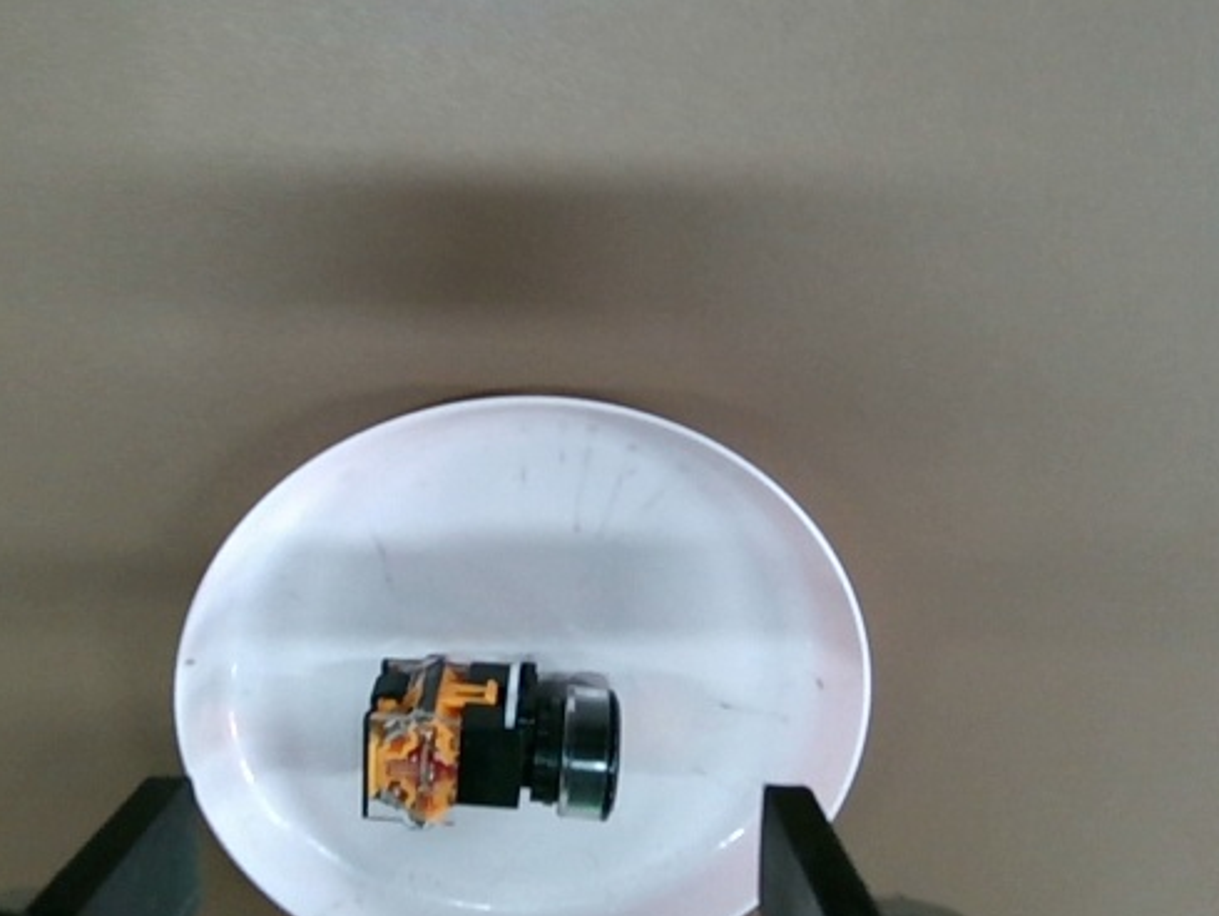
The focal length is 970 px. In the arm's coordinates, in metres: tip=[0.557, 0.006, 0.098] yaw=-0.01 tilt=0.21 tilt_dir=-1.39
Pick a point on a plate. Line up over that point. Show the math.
Plate: pixel (563, 533)
Spot straight below the gripper: (491, 562)
Offset right in the image: about 0.020 m
Offset up in the image: about 0.008 m
Image right, in the arm's axes = (cos(yaw), sin(yaw)) = (cos(-0.01), sin(-0.01)) = (1.000, -0.010)
Image up, in the arm's axes = (-sin(yaw), cos(yaw)) = (0.010, 1.000)
Move = offset right * image right + offset up * image up = 0.020 * (1.000, -0.010) + 0.008 * (0.010, 1.000) = (0.020, 0.008) m
New position = tip + move = (0.557, 0.006) + (0.020, 0.008) = (0.577, 0.014) m
Length of the move = sqrt(0.020^2 + 0.008^2) = 0.022 m
Already lined up (within 0.02 m)? 0.022 >= 0.02, so no
